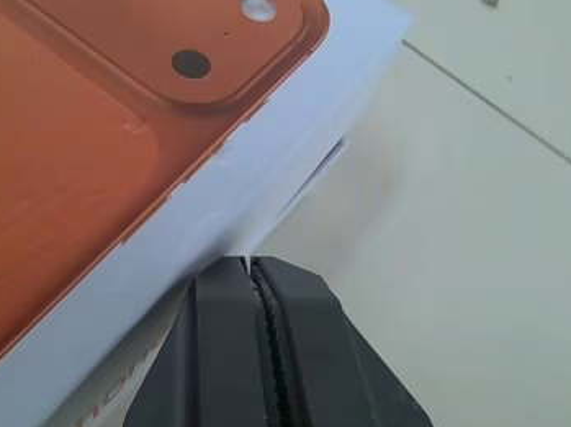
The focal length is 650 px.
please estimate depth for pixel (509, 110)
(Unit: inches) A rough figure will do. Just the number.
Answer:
9
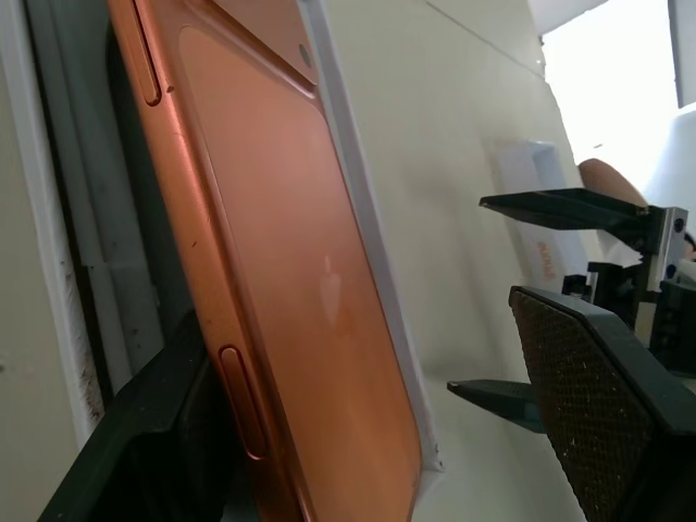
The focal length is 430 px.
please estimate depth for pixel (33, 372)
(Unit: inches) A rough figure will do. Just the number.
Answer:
3
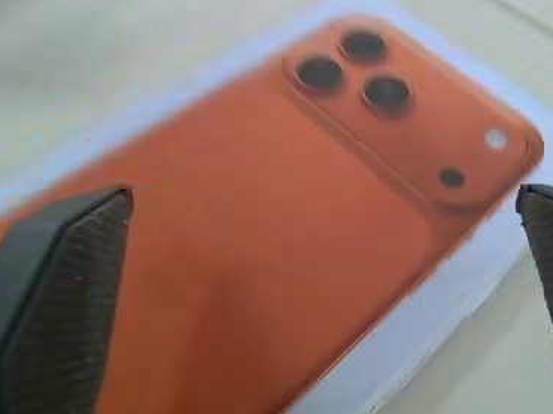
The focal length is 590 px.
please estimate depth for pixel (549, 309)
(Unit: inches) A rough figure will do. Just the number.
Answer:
4
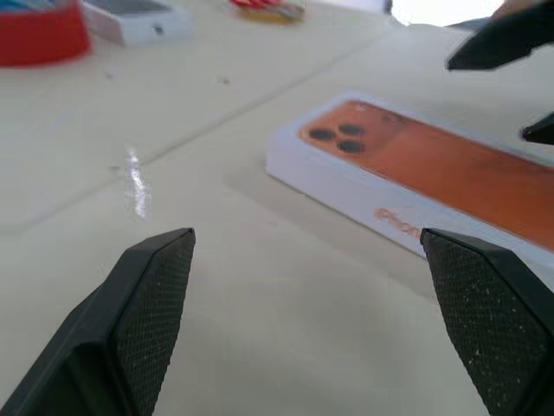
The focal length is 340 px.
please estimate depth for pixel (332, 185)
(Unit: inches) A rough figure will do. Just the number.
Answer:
8
